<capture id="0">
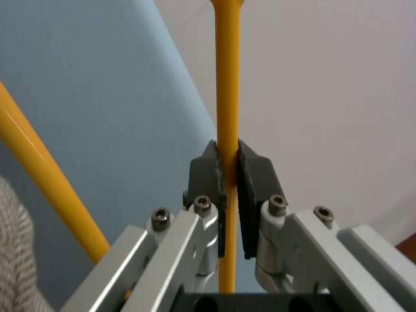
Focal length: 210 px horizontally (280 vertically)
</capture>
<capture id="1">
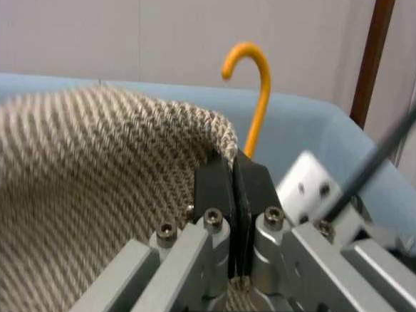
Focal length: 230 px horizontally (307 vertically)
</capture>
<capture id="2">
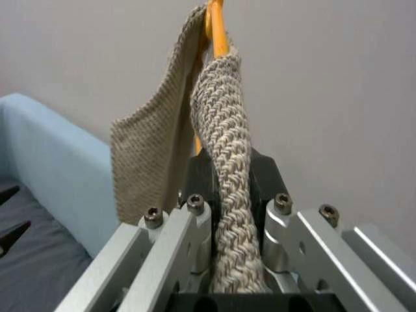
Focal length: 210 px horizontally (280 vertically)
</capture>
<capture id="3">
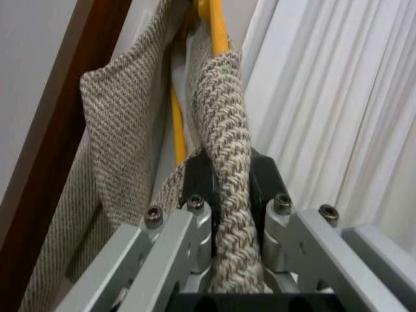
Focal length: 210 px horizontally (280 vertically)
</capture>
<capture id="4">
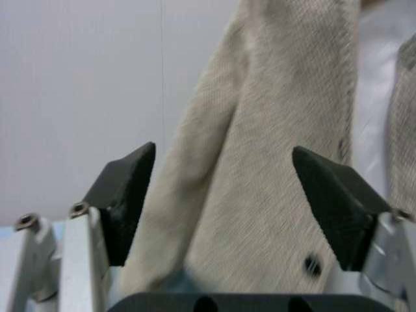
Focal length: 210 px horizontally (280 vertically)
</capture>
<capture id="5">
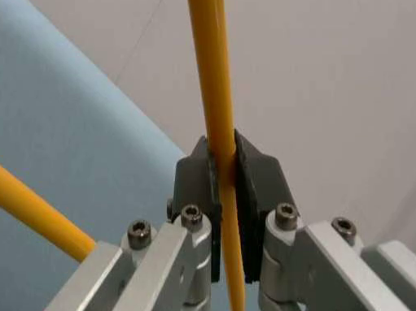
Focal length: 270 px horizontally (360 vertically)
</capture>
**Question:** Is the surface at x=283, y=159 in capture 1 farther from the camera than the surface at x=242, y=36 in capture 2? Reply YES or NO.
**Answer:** YES

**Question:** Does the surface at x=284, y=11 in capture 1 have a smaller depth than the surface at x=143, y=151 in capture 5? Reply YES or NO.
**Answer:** NO

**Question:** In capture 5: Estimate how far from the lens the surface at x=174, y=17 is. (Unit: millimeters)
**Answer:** 571 millimetres

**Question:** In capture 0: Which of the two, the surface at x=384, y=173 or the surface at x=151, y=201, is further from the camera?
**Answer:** the surface at x=384, y=173

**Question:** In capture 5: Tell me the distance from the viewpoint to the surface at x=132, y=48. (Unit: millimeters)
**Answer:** 574 millimetres

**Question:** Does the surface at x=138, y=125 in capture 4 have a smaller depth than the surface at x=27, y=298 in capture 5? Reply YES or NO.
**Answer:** NO

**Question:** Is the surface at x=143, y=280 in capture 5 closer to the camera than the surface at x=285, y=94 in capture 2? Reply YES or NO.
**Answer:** YES

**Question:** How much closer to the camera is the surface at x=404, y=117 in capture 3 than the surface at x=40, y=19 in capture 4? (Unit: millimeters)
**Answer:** 64 millimetres

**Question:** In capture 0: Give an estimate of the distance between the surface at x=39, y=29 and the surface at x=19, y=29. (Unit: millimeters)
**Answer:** 38 millimetres

